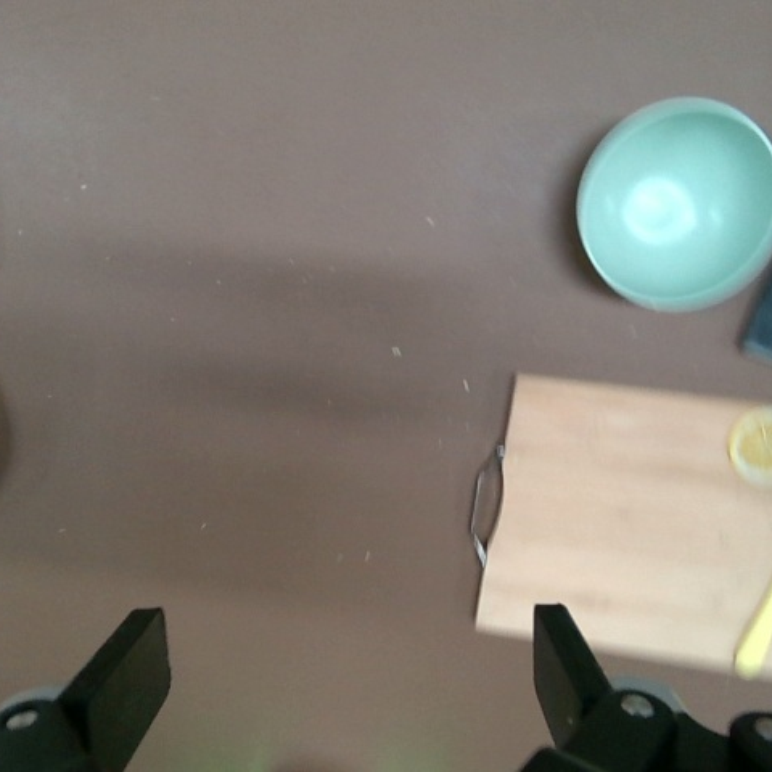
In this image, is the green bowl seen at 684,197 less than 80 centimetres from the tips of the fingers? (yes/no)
yes

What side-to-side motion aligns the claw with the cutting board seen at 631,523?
From here, 216 millimetres right.

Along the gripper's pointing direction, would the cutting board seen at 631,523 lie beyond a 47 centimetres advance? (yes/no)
no

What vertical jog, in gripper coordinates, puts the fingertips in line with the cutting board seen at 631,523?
It's 96 millimetres down.

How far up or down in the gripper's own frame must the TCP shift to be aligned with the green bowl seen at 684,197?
Shift 166 millimetres up.

